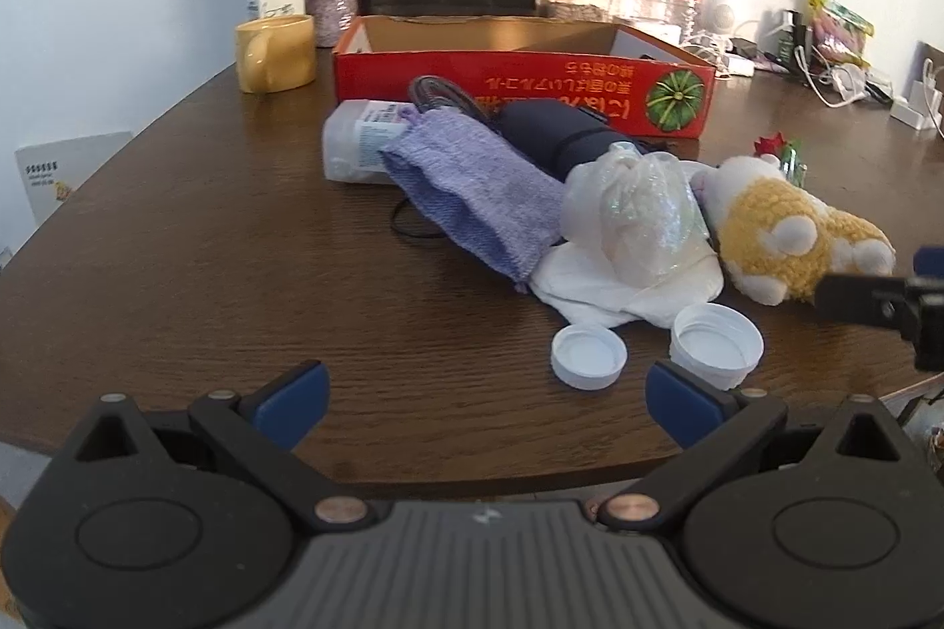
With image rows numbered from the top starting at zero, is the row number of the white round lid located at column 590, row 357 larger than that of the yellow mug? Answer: yes
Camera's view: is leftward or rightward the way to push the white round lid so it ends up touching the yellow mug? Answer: leftward
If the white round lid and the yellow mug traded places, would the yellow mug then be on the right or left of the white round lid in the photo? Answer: right
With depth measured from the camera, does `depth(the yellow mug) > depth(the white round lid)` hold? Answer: yes
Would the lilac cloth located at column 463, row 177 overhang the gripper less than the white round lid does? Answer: no
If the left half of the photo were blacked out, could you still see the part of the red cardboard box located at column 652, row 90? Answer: yes
